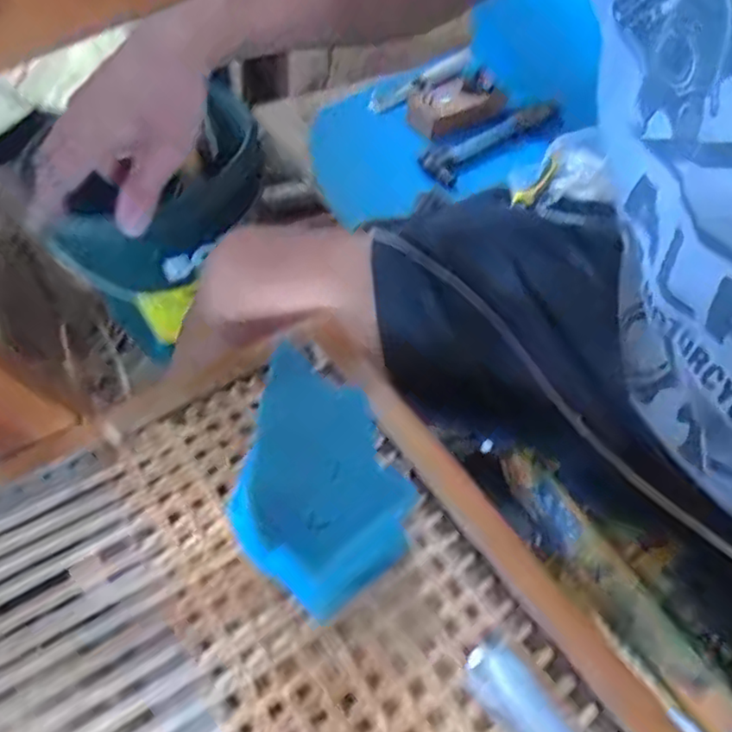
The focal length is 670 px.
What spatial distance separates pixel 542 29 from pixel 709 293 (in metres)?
0.727

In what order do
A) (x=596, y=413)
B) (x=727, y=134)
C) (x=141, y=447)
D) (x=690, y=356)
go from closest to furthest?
1. (x=727, y=134)
2. (x=690, y=356)
3. (x=141, y=447)
4. (x=596, y=413)

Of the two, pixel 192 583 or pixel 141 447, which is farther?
pixel 141 447

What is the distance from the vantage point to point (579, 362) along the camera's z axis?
1.603ft

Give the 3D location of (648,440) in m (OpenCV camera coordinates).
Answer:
(0.195, 0.051, 0.464)

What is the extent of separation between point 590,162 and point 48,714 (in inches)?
28.88

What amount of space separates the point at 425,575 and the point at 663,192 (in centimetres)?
22.3

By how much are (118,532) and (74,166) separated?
0.237 m

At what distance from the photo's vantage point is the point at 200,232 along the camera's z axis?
0.833 m

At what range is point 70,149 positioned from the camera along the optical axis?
0.435m

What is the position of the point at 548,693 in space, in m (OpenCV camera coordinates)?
(0.088, 0.159, 0.326)

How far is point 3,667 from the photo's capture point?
0.333 meters

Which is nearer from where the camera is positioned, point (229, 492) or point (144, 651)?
point (144, 651)

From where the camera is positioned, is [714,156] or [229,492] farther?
[229,492]

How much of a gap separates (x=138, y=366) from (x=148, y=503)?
0.648m

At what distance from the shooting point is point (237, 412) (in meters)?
0.436

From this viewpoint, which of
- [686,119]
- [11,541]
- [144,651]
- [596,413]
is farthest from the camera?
[596,413]

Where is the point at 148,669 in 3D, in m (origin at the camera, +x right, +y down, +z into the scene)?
(-0.108, 0.151, 0.334)

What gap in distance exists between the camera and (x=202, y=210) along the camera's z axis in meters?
0.812

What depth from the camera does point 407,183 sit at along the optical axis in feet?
3.254

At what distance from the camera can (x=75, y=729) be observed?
31.7cm

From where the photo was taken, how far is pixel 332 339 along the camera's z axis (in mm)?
497

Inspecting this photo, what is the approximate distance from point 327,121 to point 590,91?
34.7cm
